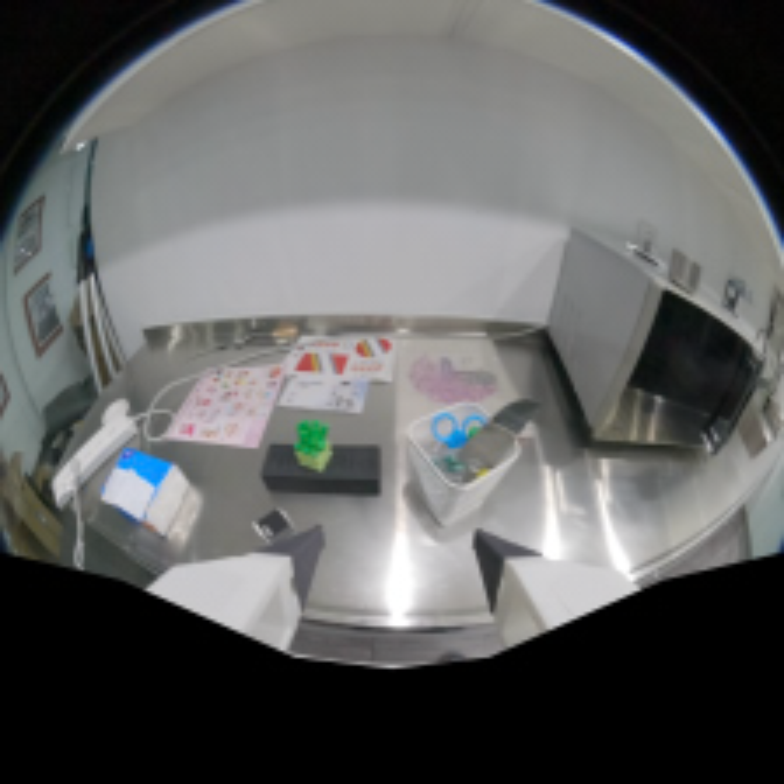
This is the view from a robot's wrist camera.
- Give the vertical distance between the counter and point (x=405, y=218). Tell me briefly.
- It's 10.2 in up.
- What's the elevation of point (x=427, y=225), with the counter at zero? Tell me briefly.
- Its height is 9.7 in.
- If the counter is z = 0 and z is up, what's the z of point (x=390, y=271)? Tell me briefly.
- It's 5.6 in up.
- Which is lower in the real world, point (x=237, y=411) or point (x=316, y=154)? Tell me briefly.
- It's point (x=237, y=411).
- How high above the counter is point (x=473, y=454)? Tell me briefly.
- Its height is 3.5 in.
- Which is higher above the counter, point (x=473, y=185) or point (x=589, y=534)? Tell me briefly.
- It's point (x=473, y=185).
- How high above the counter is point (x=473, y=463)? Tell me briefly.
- Its height is 3.0 in.
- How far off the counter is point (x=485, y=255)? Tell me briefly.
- It's 7.4 in up.
